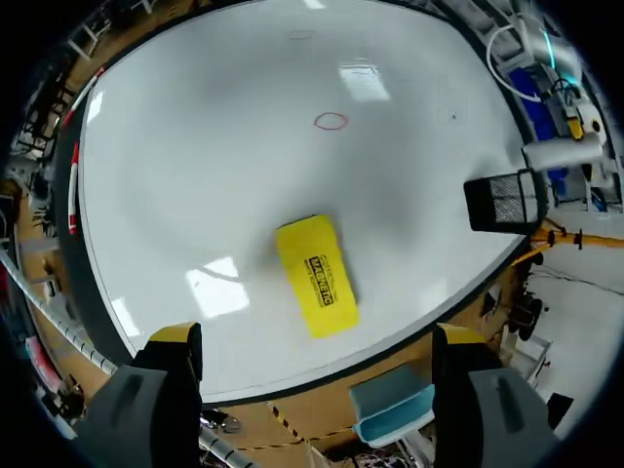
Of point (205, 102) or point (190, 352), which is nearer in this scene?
point (190, 352)

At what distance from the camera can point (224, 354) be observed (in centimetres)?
18.7

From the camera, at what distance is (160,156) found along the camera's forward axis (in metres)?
0.161

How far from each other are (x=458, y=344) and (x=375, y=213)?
0.526 ft

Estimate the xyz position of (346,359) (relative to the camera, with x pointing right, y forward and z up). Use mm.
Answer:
(35, 212, -143)

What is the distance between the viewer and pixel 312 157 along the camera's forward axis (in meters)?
0.191

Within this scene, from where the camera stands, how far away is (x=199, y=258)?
178 mm

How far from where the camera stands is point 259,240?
0.188 meters

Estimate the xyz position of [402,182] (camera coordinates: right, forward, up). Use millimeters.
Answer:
(95, 210, 62)

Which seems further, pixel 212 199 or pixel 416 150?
pixel 416 150

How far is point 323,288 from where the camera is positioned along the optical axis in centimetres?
17.2

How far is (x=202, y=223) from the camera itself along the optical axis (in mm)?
176

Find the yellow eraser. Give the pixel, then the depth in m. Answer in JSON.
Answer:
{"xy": [317, 276], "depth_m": 0.171}

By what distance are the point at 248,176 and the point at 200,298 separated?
13.2 centimetres

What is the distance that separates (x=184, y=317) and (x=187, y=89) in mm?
264

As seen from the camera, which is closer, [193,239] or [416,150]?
[193,239]

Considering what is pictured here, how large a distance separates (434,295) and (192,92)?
39.0cm

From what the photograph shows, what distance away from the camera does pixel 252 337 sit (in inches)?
7.55
